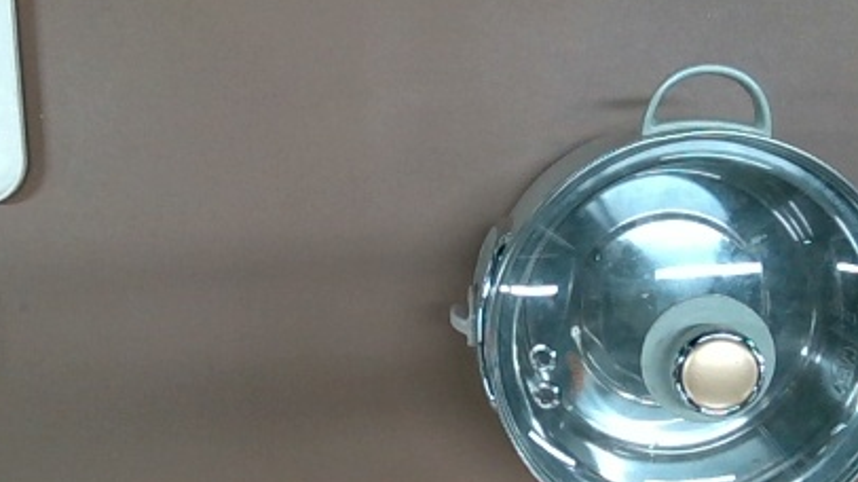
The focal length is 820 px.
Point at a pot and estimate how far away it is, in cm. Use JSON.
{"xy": [689, 316], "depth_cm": 42.2}
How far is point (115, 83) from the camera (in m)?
0.584
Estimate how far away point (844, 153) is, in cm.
56.8
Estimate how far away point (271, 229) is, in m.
0.596
